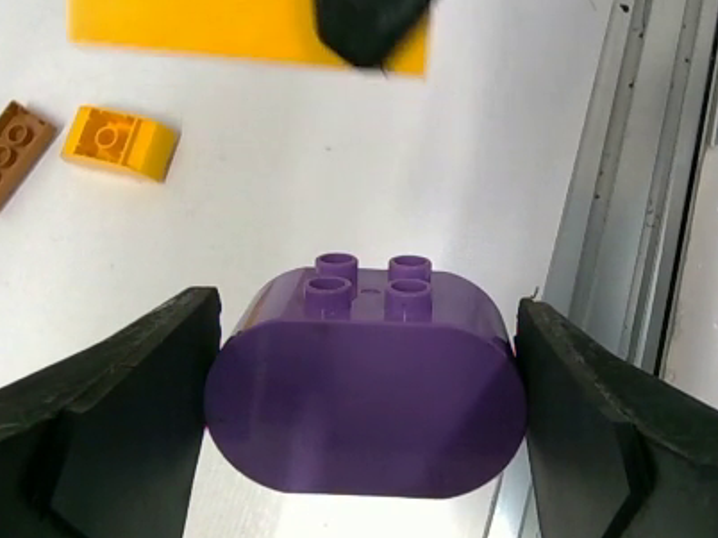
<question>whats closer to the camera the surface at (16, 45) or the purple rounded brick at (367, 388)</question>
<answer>The purple rounded brick at (367, 388) is closer to the camera.</answer>
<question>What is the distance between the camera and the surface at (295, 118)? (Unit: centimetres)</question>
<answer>That's 40.9 centimetres.</answer>
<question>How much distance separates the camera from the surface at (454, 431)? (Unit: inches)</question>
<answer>Roughly 5.5 inches.</answer>
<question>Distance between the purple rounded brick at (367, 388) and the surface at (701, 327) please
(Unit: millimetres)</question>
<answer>roughly 267 millimetres</answer>
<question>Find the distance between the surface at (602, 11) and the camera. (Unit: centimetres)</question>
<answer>It's roughly 39.6 centimetres from the lens.</answer>
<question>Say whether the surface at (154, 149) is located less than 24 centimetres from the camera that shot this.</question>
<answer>No.</answer>
